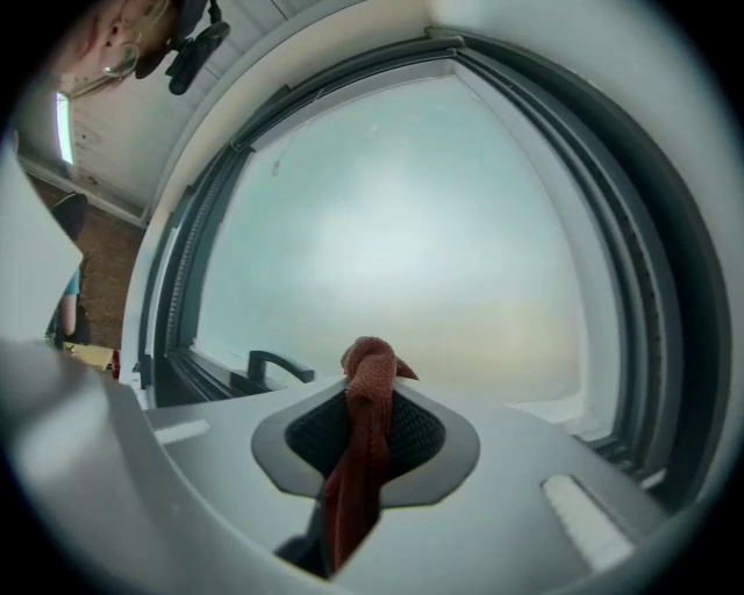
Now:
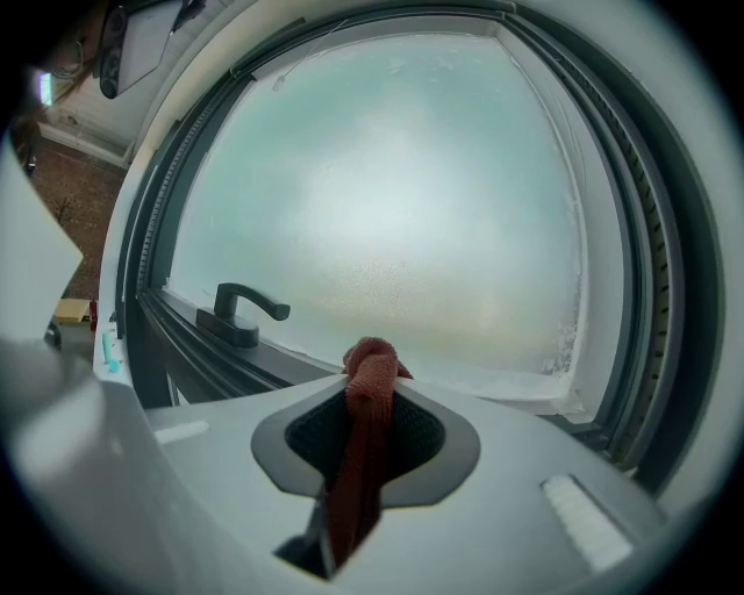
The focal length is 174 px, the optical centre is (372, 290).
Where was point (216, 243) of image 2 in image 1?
[241, 315]
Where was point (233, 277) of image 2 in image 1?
[259, 346]
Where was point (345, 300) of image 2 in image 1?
hidden
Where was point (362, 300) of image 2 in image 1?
hidden
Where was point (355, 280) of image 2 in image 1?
hidden
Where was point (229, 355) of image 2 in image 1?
hidden
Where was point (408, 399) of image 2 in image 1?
on the gripper
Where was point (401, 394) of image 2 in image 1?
on the gripper
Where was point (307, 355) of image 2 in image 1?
hidden
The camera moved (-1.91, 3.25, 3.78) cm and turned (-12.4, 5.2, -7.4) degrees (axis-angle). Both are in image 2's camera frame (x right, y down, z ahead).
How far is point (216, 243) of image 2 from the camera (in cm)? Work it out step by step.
Match in image 1: (241, 315)
Lens distortion: too large to triangulate
Depth ≈ 23.3 cm
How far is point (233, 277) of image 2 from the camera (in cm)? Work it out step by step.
Match in image 1: (259, 346)
Lens distortion: too large to triangulate
Depth ≈ 21.2 cm
